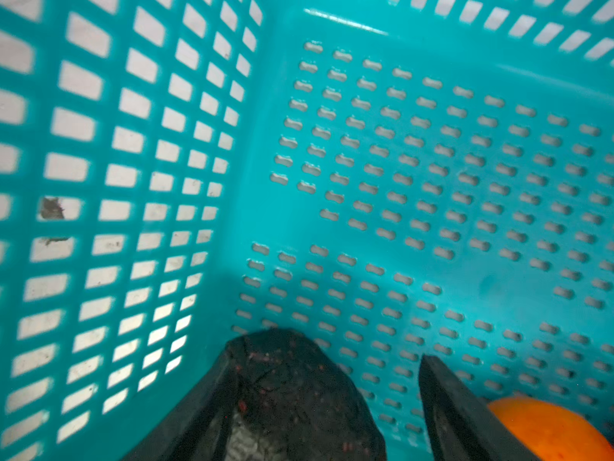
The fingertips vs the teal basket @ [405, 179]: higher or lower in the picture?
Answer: Lower
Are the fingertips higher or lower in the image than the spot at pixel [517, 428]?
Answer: Higher
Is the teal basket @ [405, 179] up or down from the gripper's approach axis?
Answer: Up
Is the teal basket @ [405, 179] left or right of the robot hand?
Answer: Right
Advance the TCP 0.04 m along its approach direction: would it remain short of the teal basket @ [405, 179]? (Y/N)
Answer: Y
